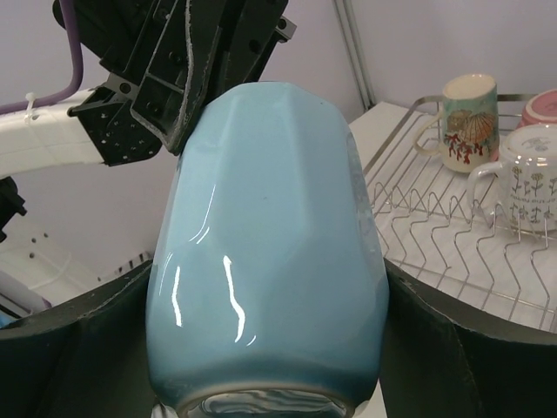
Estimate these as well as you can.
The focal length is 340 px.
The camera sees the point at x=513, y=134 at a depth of 0.444 m.
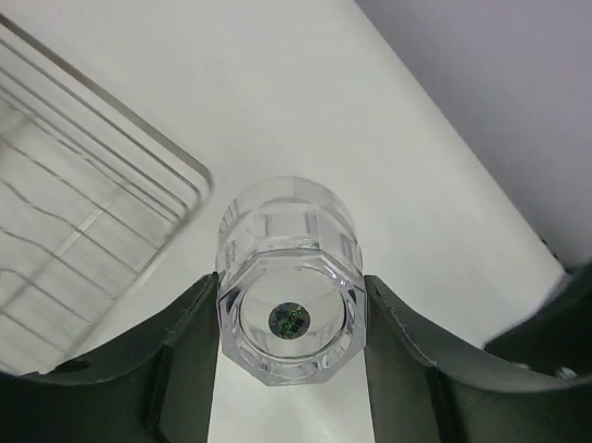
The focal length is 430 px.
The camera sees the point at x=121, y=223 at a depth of 0.427 m.
